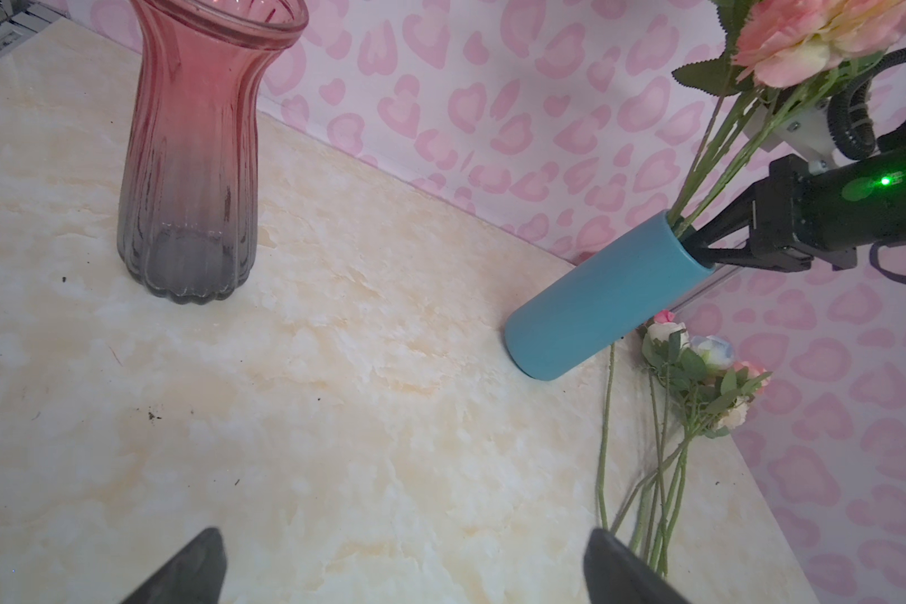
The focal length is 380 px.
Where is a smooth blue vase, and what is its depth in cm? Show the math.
Pixel: (644, 271)
Opposite edges: (579, 265), (625, 333)
Size in pixels = sqrt((625 - 579)^2 + (333 - 265)^2) = 82 px
Actual size ≈ 8.5 cm
Distance = focal length * actual size / size in pixels = 380 * 8.5 / 82 = 39.4 cm
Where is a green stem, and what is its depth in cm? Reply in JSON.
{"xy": [600, 483], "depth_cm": 44.6}
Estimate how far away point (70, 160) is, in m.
0.343
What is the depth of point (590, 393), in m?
0.538
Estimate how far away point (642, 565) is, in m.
0.077
